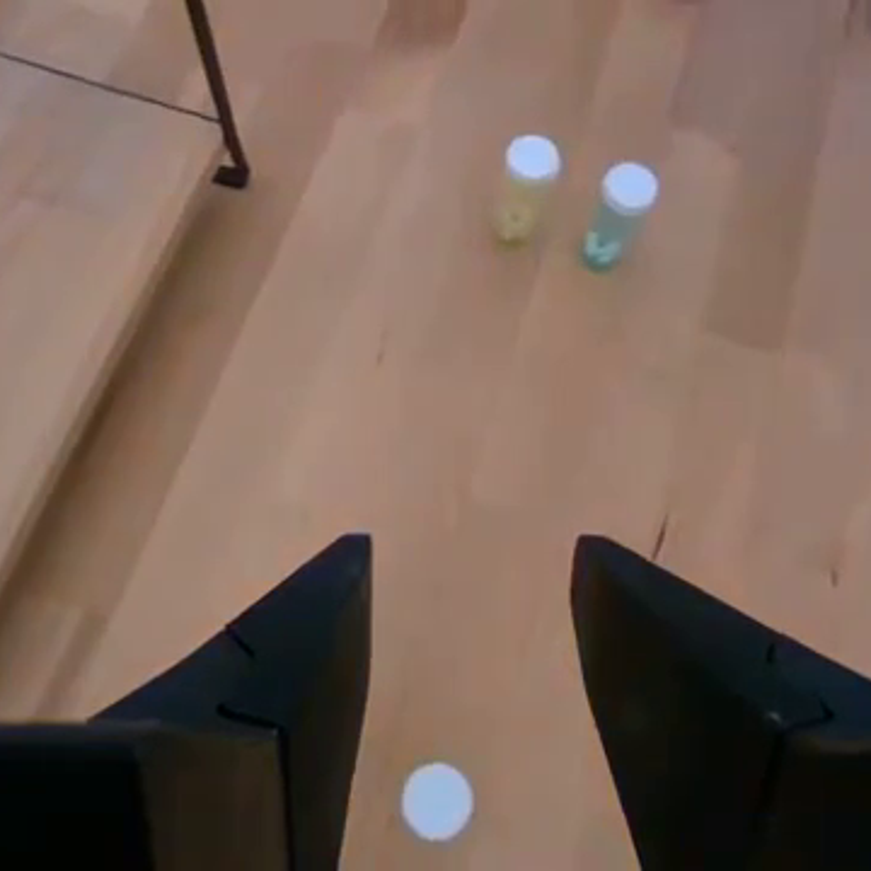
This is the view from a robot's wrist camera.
In the approach direction, what's the distance between the fingertips and the white-capped bottle?
Answer:
In the gripper's forward direction, the gap from the tips to the white-capped bottle measures 13.5 cm.
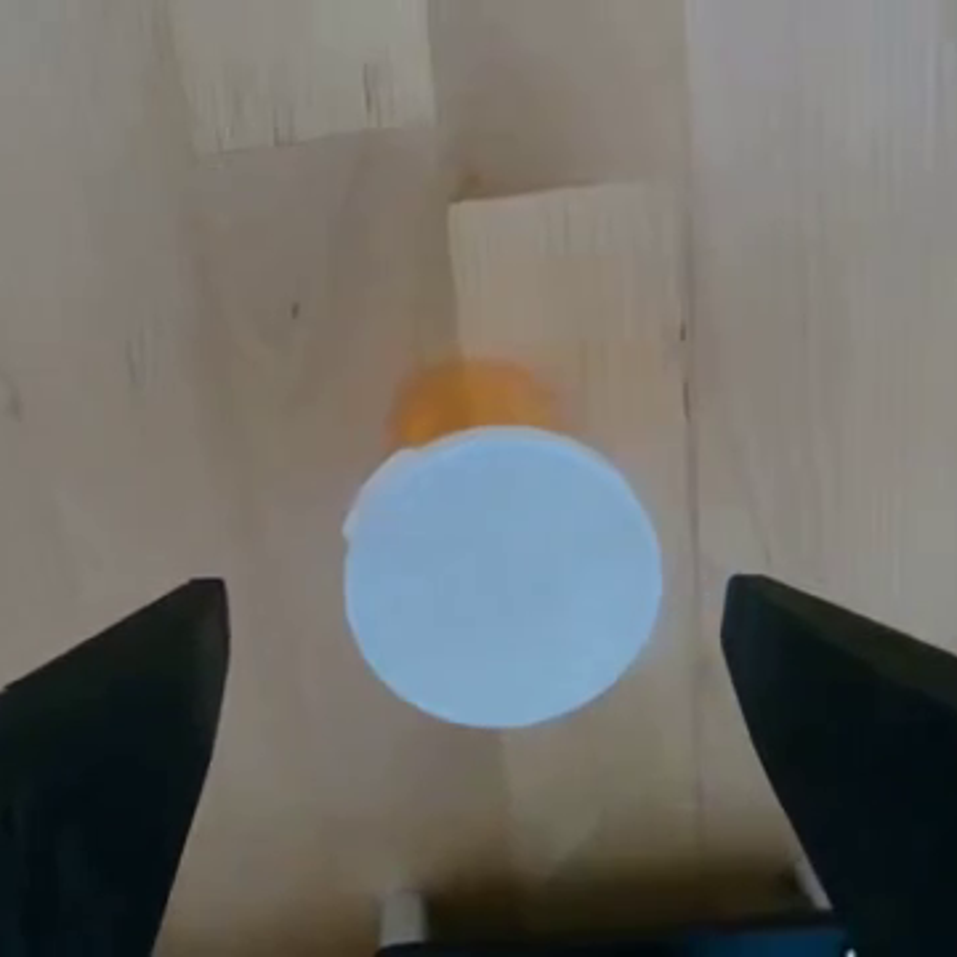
In the approach direction, what's the distance between the fingertips and the orange bottle?
Answer:
In the gripper's forward direction, the gap from the tips to the orange bottle measures 0.9 cm.
